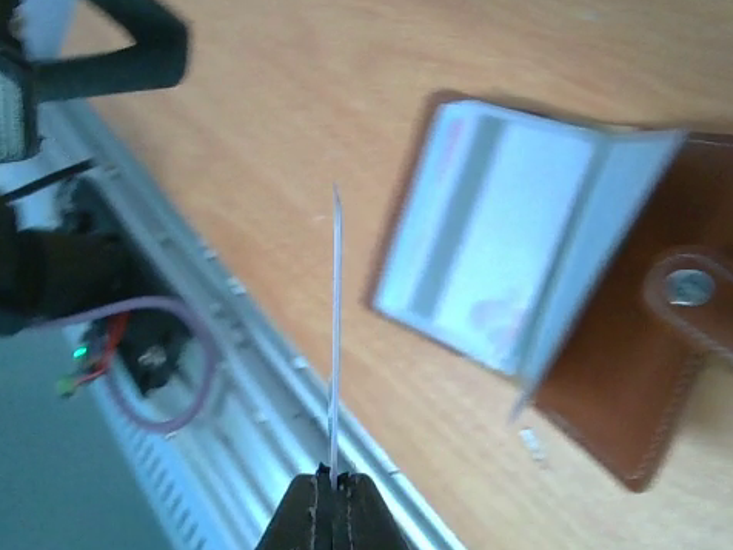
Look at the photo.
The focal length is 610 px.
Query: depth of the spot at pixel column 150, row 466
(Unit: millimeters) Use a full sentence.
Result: From where the picture was taken, the spot at pixel column 150, row 466 is about 404 millimeters away.
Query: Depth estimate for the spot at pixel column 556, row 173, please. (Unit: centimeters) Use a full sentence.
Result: The distance from the camera to the spot at pixel column 556, row 173 is 22.7 centimeters.
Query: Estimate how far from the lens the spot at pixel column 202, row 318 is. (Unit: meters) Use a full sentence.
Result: The depth of the spot at pixel column 202, row 318 is 0.379 meters.
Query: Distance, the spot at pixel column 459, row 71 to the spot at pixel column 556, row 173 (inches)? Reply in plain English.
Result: Straight-line distance, the spot at pixel column 459, row 71 to the spot at pixel column 556, row 173: 2.9 inches.
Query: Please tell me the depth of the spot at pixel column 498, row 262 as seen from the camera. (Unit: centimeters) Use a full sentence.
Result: The estimated depth of the spot at pixel column 498, row 262 from the camera is 23.9 centimeters.
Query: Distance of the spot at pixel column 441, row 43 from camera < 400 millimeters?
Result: yes
